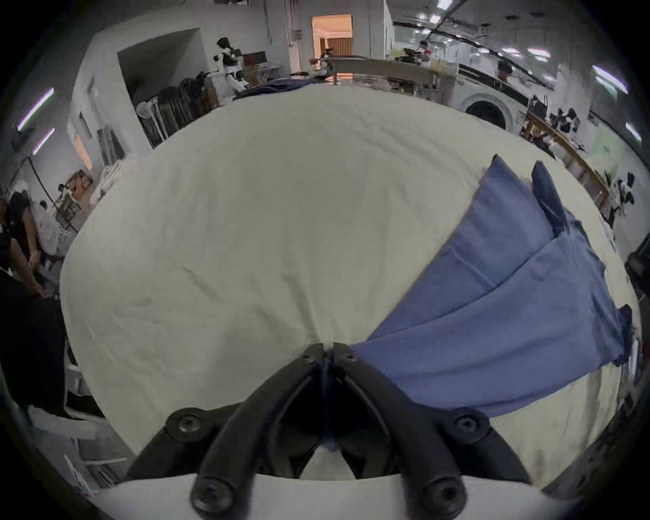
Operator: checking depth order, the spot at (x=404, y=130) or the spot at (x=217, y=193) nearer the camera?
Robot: spot at (x=217, y=193)
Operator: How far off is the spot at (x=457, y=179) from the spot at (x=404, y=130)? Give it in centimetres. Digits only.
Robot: 15.9
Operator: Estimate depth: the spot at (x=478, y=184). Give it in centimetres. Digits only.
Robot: 20.5
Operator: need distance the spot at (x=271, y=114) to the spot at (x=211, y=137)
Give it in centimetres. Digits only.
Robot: 14.5
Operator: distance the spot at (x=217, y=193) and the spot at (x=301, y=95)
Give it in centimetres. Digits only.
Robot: 52.8
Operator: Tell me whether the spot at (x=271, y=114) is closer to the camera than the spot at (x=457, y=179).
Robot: no
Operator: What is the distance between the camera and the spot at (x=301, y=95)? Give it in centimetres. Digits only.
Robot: 46.7
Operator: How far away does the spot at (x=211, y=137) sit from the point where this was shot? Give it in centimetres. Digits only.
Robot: 30.6
